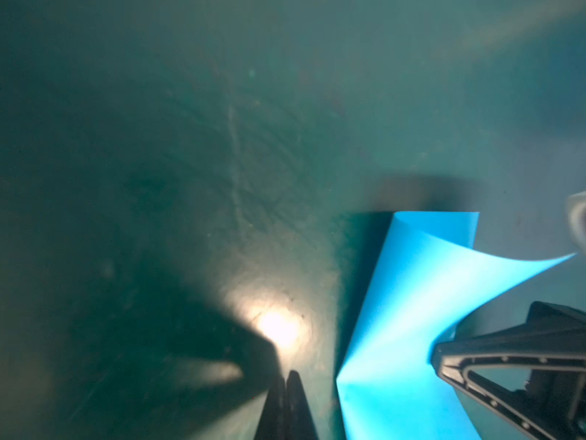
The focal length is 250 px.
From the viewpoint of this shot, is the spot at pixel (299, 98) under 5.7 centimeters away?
No
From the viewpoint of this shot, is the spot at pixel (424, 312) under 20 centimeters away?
Yes
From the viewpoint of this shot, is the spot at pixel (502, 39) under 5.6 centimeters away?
No
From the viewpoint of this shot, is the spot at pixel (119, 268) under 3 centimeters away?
No
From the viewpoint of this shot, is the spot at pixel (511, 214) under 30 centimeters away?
Yes
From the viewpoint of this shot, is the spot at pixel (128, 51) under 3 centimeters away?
No
